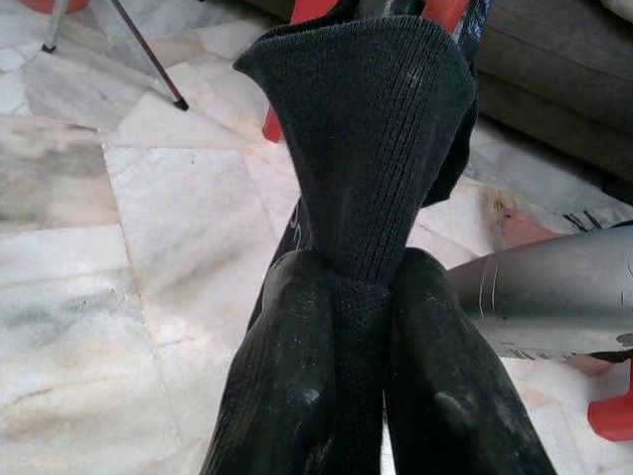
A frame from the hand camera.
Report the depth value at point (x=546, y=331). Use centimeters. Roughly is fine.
30

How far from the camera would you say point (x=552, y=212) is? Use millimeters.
1214

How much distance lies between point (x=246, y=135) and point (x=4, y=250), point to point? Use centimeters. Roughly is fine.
59

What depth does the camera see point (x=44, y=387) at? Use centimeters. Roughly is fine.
74

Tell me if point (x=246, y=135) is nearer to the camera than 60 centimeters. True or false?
false

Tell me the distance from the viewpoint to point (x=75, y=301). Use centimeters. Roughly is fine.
82

